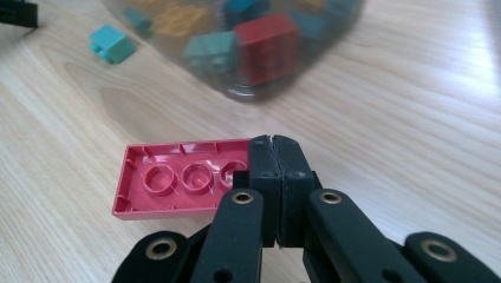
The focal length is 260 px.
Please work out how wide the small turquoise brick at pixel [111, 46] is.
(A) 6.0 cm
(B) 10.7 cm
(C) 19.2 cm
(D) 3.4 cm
(D) 3.4 cm
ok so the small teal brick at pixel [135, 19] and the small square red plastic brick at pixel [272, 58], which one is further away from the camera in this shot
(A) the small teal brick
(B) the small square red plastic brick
(A) the small teal brick
